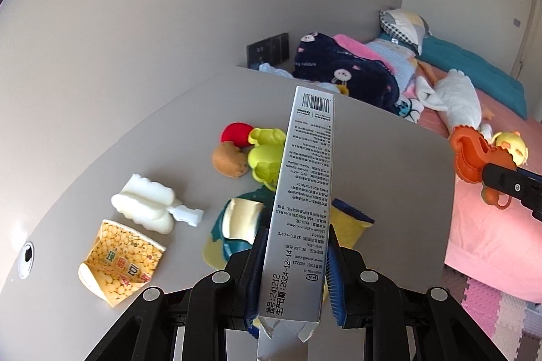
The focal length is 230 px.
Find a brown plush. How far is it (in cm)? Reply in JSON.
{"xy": [230, 161], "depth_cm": 24.5}
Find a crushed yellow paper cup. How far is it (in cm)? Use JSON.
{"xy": [122, 260], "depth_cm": 17.2}
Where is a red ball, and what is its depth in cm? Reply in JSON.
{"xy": [236, 132], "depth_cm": 28.1}
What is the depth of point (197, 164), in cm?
27.4
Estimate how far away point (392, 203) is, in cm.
24.9
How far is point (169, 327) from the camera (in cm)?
6.1
